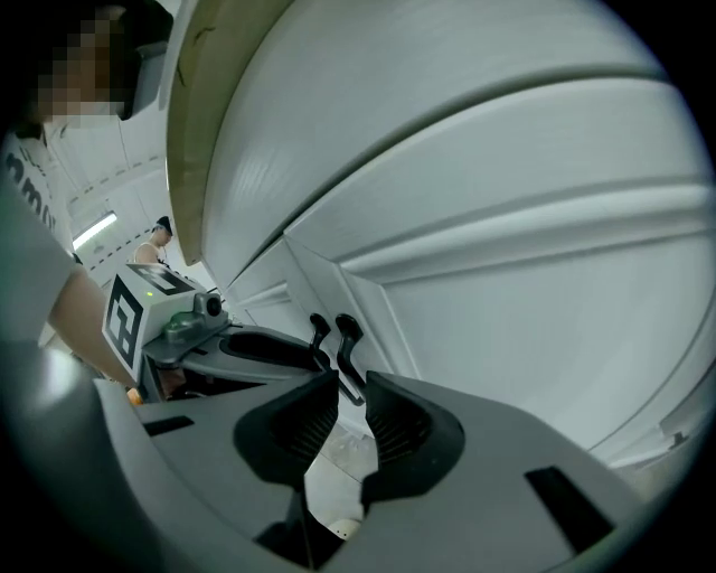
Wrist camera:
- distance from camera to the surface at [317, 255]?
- About 11.0 centimeters
